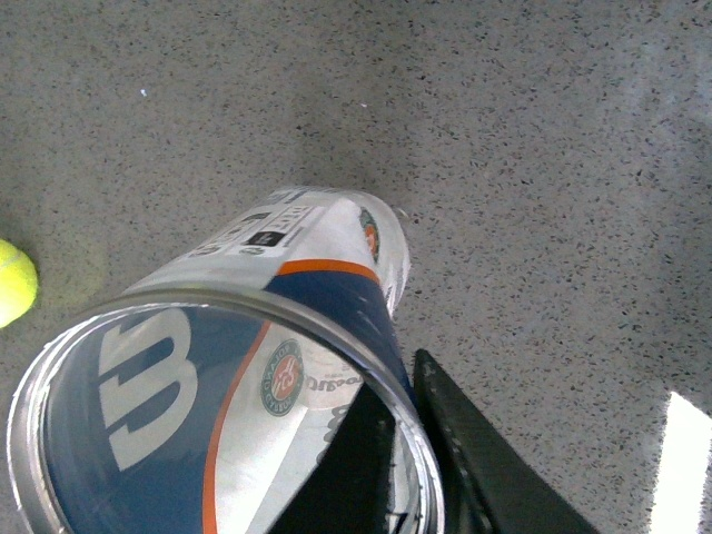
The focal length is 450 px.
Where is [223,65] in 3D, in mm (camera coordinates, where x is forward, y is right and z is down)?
(282, -85, -133)

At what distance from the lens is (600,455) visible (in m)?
0.267

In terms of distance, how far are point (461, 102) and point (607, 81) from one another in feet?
0.252

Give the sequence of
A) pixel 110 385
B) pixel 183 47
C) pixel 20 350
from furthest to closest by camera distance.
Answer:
pixel 20 350
pixel 183 47
pixel 110 385

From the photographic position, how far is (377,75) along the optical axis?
261mm

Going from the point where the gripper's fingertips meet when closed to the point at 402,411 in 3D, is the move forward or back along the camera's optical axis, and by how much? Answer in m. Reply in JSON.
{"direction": "back", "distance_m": 0.025}

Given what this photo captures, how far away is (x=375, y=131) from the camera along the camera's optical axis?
0.267 m

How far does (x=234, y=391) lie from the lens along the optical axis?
0.124 metres

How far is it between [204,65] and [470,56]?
0.547 ft

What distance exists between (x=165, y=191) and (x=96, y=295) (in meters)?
0.103

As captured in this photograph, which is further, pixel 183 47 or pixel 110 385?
pixel 183 47

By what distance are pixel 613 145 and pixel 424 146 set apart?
10.2cm

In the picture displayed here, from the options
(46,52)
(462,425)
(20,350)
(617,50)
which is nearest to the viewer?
(462,425)

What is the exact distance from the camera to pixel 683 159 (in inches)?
9.15

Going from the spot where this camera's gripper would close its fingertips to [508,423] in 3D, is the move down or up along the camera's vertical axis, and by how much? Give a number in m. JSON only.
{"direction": "down", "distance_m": 0.072}

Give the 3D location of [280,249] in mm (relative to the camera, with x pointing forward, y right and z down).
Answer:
(96, -16, -5)

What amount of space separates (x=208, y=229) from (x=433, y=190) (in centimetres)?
15.3

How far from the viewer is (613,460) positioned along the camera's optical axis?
26.5 cm

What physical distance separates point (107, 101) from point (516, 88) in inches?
10.61

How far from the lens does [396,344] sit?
0.096 metres

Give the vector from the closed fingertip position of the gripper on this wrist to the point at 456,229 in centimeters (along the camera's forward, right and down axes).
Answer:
(16.3, 5.1, -4.7)

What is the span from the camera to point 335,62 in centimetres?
26.5

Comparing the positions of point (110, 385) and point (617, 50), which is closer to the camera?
point (110, 385)

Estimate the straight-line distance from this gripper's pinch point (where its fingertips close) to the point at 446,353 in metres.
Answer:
0.186

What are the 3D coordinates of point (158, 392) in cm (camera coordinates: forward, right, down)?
(10.8, -4.8, 2.9)

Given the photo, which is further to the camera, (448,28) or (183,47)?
(183,47)

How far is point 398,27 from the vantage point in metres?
0.254
